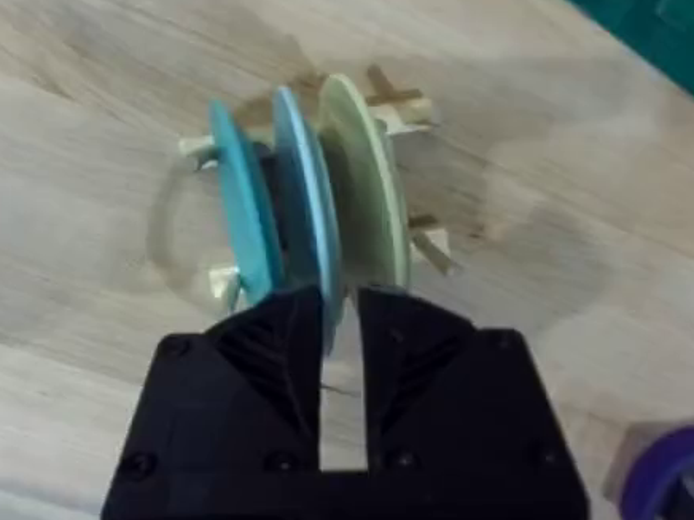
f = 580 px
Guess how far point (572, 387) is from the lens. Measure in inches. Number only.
14
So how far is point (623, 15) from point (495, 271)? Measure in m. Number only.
0.15
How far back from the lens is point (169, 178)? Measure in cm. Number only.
30
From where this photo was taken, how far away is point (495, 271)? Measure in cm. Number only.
34
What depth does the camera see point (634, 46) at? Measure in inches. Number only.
12
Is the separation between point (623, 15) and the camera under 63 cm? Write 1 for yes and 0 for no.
1
